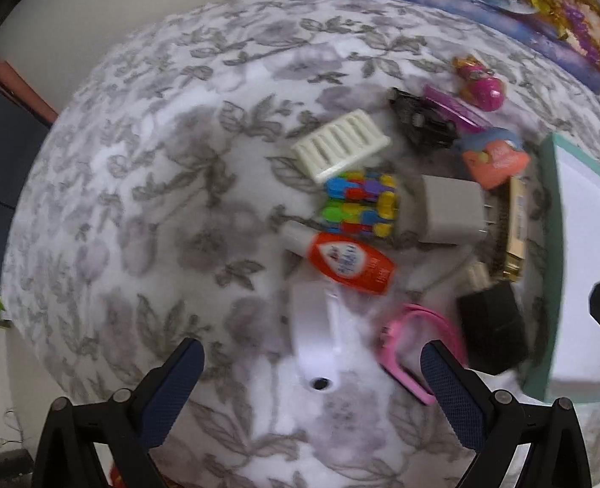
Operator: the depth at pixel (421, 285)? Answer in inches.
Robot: It's roughly 6.1 inches from the lens.
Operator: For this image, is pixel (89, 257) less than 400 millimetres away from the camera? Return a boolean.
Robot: True
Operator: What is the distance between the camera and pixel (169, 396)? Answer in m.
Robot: About 0.070 metres from the camera.
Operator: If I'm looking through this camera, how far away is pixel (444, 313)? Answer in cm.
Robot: It's about 14.6 centimetres away.
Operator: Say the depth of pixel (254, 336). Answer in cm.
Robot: About 16.2 centimetres from the camera.
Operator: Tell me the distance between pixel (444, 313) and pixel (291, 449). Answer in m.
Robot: I get 0.138 metres.
